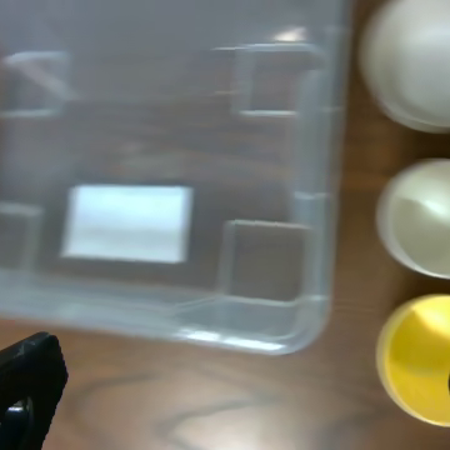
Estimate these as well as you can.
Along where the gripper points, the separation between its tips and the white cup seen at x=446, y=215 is nine inches.
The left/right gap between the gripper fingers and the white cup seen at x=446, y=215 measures six inches right.
